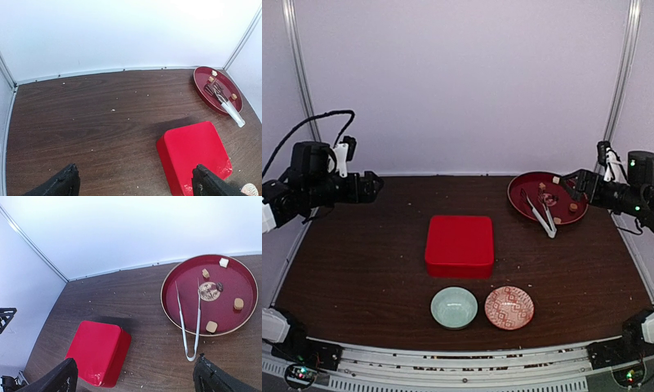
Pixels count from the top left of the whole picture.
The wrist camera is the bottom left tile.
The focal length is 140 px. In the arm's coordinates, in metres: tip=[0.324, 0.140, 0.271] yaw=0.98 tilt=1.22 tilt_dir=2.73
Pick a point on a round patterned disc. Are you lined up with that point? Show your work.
Round patterned disc: at (210, 291)
Spot straight below the gripper: (183, 385)
Error right in the picture ≈ 0.134 m
Error up in the picture ≈ 0.240 m
Picture right, in the arm's axes = (cos(yaw), sin(yaw)) = (cos(0.98), sin(0.98)) = (0.557, 0.830)
Picture up, in the arm's axes = (-sin(yaw), cos(yaw)) = (-0.830, 0.557)
Move = error right · picture right + error up · picture up = 0.134 · (0.557, 0.830) + 0.240 · (-0.830, 0.557) = (-0.125, 0.245) m
New position = tip + move = (0.324, 0.140) + (-0.125, 0.245) = (0.199, 0.385) m
Length of the move = √((-0.125)² + 0.245²) = 0.275 m
Lined up (within 0.02 m)? 0.275 ≥ 0.02, so no
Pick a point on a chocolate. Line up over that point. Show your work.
Chocolate: at (219, 286)
Spot straight below the gripper: (183, 385)
Error right in the picture ≈ 0.168 m
Error up in the picture ≈ 0.238 m
Picture right, in the arm's axes = (cos(yaw), sin(yaw)) = (cos(0.98), sin(0.98)) = (0.557, 0.830)
Picture up, in the arm's axes = (-sin(yaw), cos(yaw)) = (-0.830, 0.557)
Move = error right · picture right + error up · picture up = 0.168 · (0.557, 0.830) + 0.238 · (-0.830, 0.557) = (-0.104, 0.272) m
New position = tip + move = (0.324, 0.140) + (-0.104, 0.272) = (0.220, 0.412) m
Length of the move = √((-0.104)² + 0.272²) = 0.291 m
Lined up already (within 0.02 m)? 0.291 ≥ 0.02, so no
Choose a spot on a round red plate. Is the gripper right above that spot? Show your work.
Round red plate: at (171, 278)
Spot straight below the gripper: (183, 385)
Error right in the picture ≈ 0.033 m (measured in the arm's xy plane; from this camera angle, the point appears left of the landing spot)
Error up in the picture ≈ 0.337 m
Picture right, in the arm's axes = (cos(yaw), sin(yaw)) = (cos(0.98), sin(0.98)) = (0.557, 0.830)
Picture up, in the arm's axes = (-sin(yaw), cos(yaw)) = (-0.830, 0.557)
Move = error right · picture right + error up · picture up = 0.033 · (0.557, 0.830) + 0.337 · (-0.830, 0.557) = (-0.261, 0.215) m
New position = tip + move = (0.324, 0.140) + (-0.261, 0.215) = (0.063, 0.355) m
Length of the move = √((-0.261)² + 0.215²) = 0.338 m
Lined up (within 0.02 m)? 0.338 ≥ 0.02, so no
